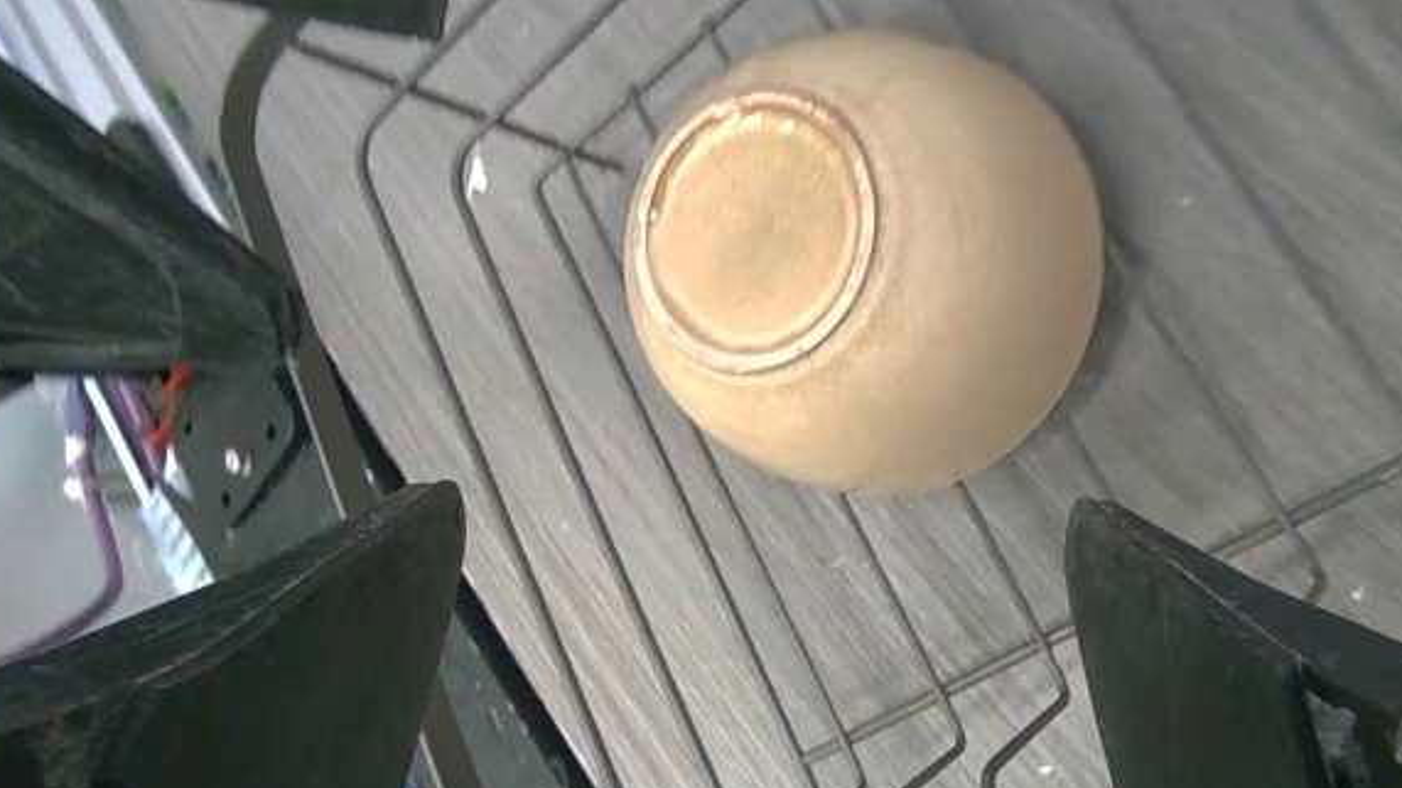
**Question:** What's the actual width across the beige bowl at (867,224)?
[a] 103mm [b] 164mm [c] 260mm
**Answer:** a

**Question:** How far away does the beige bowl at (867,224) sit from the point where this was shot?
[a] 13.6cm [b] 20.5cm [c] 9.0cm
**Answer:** b

